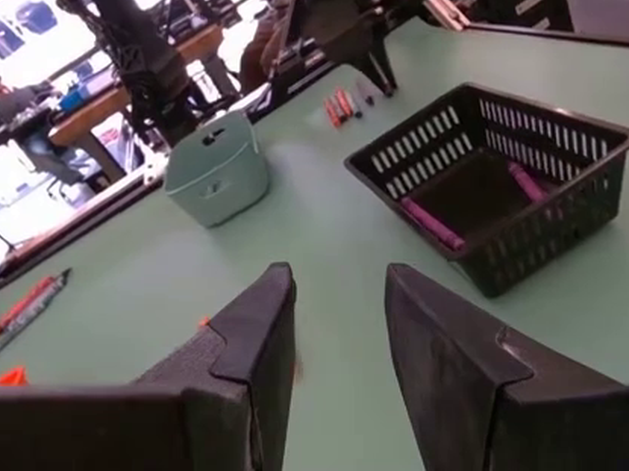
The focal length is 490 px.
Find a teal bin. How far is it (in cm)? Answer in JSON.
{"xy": [217, 173], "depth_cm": 47.7}
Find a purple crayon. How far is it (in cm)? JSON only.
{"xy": [517, 170], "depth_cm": 33.7}
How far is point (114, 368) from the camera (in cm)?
40.3
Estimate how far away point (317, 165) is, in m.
0.509
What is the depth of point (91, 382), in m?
0.407
